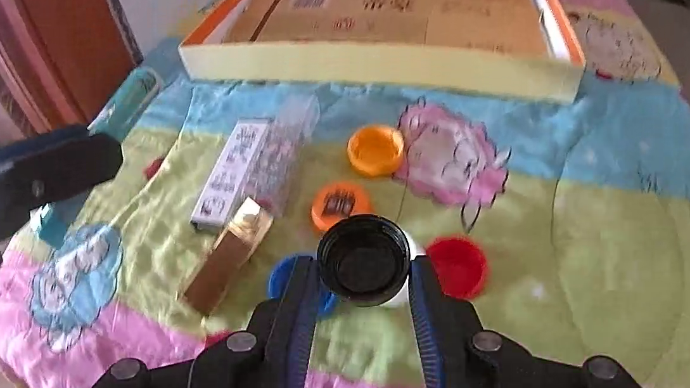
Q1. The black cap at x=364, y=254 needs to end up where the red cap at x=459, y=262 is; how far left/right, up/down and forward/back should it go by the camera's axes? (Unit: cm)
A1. right by 4.4 centimetres / down by 1.6 centimetres / forward by 5.0 centimetres

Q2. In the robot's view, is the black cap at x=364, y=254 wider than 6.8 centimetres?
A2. no

